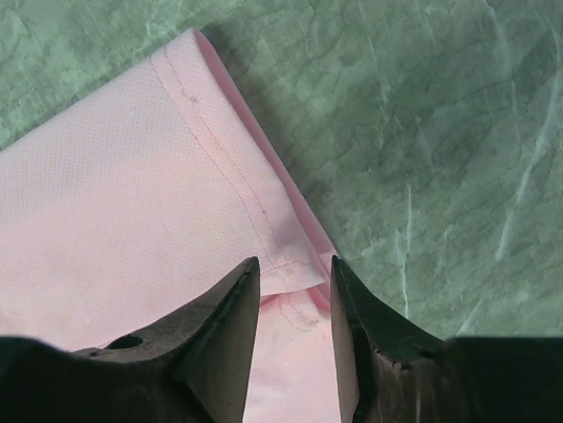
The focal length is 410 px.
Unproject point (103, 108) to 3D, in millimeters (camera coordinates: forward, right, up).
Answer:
(161, -67, 39)

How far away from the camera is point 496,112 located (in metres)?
0.158

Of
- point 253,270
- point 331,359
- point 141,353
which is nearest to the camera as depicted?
point 141,353

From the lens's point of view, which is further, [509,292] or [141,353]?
[509,292]

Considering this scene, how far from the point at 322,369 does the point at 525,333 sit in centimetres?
10.7

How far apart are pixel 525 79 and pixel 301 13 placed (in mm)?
89

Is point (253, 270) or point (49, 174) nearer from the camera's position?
point (253, 270)

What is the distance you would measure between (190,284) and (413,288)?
0.344 ft

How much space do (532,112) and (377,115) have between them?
0.061 metres

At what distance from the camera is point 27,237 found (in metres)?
0.188

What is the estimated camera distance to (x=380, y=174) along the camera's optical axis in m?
0.173

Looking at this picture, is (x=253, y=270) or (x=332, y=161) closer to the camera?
(x=253, y=270)

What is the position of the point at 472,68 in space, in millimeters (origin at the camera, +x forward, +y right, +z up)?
(153, 73, 54)

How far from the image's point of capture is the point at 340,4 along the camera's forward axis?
14.9cm

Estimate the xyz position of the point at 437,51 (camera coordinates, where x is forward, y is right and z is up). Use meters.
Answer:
(0.152, 0.059, 0.060)

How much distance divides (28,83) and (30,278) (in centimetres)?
8.7

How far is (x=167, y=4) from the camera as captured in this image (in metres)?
0.155

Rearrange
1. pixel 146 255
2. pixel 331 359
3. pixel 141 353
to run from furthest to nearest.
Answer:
1. pixel 331 359
2. pixel 146 255
3. pixel 141 353

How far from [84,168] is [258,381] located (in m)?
0.140

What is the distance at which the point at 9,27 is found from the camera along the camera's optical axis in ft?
0.536

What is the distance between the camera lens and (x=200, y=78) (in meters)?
0.149

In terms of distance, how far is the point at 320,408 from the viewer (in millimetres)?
231

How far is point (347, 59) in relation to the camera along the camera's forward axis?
156 millimetres
